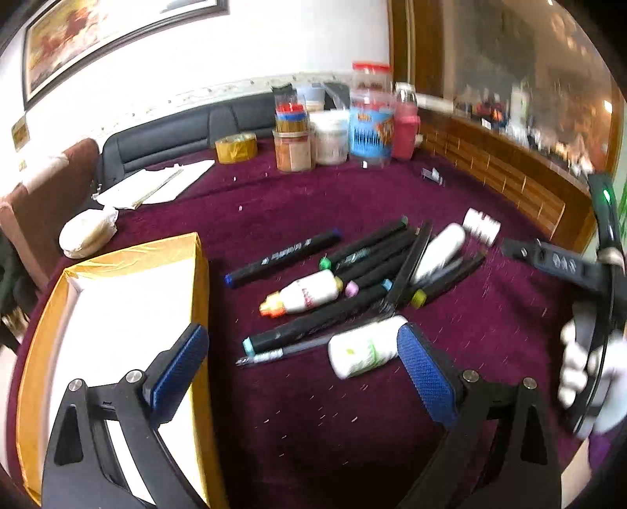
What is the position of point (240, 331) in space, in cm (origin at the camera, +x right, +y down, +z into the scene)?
(-5.5, 6.8, 20.8)

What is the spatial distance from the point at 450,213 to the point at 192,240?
38.3cm

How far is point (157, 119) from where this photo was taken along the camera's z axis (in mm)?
1191

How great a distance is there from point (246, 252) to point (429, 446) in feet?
0.91

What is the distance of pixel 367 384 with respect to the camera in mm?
166

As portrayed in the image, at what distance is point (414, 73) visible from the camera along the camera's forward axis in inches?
40.81

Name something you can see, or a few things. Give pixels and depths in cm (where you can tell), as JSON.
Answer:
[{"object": "clear pen", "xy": [282, 350]}, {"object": "green label", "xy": [365, 350], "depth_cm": 15.9}, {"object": "gold box", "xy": [118, 313], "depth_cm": 21.5}, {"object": "orange-capped white bottle", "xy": [302, 299], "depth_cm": 20.8}]

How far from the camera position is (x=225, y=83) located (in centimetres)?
126.3

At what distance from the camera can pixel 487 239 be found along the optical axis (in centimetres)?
26.8

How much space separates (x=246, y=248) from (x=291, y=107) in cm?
29.0

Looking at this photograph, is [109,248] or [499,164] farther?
[499,164]

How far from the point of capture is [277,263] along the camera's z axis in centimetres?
26.1

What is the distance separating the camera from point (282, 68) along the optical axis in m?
1.28

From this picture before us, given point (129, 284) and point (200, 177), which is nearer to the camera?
point (129, 284)

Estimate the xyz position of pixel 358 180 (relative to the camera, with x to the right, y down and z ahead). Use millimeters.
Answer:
(106, -143, 425)

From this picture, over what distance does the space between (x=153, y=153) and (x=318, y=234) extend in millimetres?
1440

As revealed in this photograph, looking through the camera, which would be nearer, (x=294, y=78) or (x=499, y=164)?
(x=499, y=164)

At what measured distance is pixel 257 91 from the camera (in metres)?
1.36
